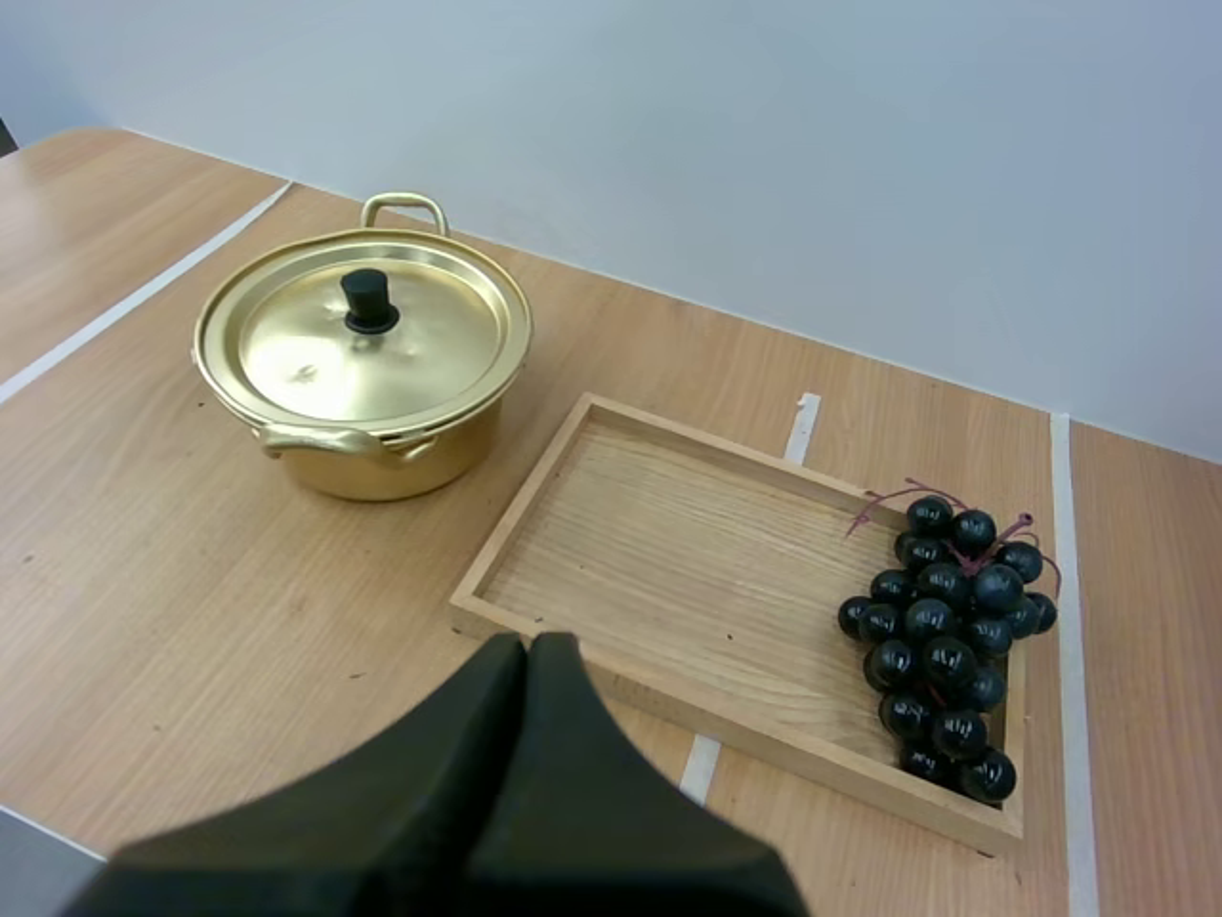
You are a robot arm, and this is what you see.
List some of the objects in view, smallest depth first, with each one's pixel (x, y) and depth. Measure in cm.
1. black grape bunch: [938, 627]; 31.5 cm
2. gold pot with lid: [377, 360]; 37.1 cm
3. wooden tray: [701, 581]; 38.1 cm

